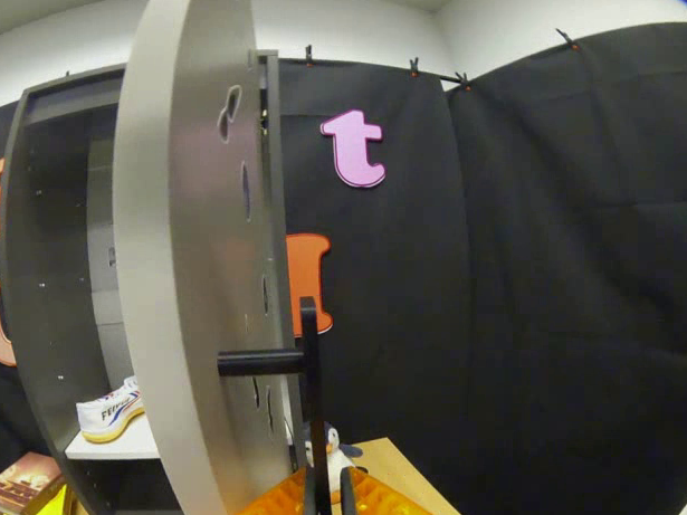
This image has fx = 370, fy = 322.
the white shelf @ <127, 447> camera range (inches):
15.1
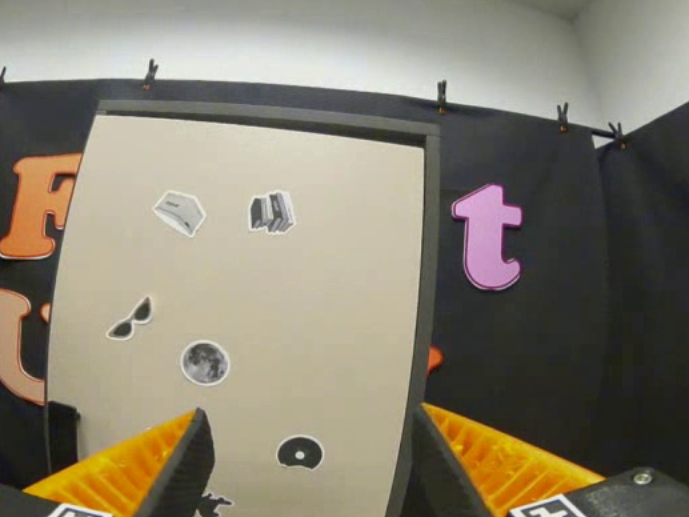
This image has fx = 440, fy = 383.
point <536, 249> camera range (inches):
33.4
